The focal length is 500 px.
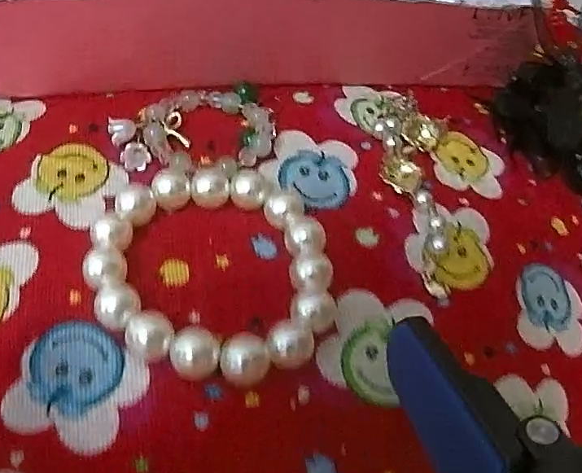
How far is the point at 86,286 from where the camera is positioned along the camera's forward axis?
140 mm

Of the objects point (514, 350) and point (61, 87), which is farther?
point (61, 87)

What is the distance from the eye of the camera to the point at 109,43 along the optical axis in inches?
6.66

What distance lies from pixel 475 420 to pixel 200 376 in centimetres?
7.5

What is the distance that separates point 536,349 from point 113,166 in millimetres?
164

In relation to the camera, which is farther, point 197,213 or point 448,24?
point 448,24

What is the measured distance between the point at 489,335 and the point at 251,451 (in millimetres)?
86

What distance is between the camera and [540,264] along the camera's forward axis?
17.9 cm

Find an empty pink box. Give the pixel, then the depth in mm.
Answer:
(241,49), 188 mm

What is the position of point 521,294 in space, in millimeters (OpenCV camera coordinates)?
(86, 22, 169)

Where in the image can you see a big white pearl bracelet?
(212, 273)

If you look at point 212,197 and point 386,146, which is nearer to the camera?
point 212,197

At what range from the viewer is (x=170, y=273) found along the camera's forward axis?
0.492 ft

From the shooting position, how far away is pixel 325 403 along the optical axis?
134mm

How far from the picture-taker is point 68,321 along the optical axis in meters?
0.13

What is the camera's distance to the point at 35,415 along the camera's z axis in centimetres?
11.3

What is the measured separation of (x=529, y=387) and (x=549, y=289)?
4.5cm

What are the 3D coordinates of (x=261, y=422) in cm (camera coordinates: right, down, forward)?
(-0.6, 4.9, 12.7)

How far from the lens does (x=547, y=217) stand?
0.656 feet
